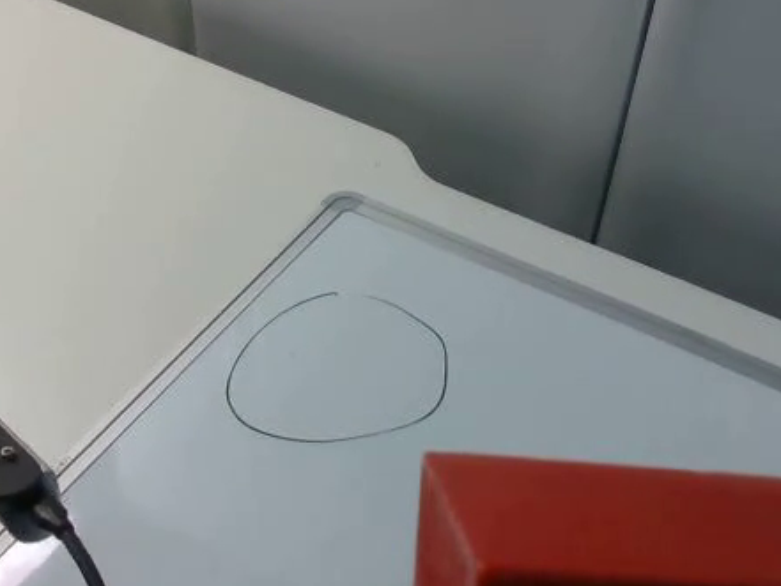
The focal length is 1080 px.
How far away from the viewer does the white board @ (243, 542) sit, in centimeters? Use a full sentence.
In this image, the depth of the white board @ (243, 542) is roughly 58.3 cm.
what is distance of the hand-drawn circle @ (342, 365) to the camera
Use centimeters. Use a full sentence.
The distance between the lens and the hand-drawn circle @ (342, 365) is 66.1 cm.
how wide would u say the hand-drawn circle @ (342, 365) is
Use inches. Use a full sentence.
The true width of the hand-drawn circle @ (342, 365) is 5.2 in.
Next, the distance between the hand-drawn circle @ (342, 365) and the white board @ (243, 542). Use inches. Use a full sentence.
The straight-line distance between the hand-drawn circle @ (342, 365) and the white board @ (243, 542) is 5.5 in.
